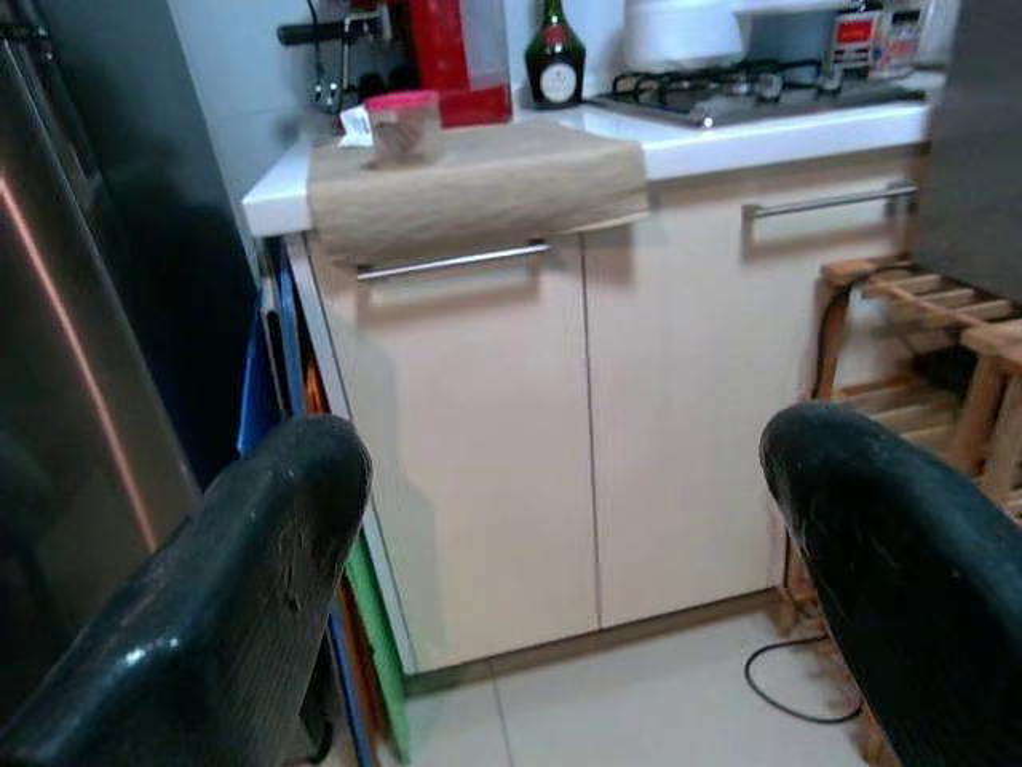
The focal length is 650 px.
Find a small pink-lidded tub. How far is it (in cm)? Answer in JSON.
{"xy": [406, 115], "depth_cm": 65.5}
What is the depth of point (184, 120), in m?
0.909
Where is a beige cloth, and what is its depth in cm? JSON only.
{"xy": [508, 184], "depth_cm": 64.1}
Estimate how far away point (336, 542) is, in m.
0.089
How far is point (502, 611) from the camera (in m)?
0.922
